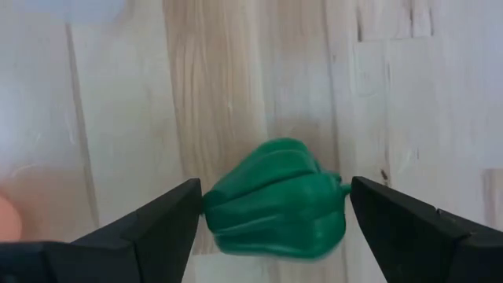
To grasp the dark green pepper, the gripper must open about 55 mm.
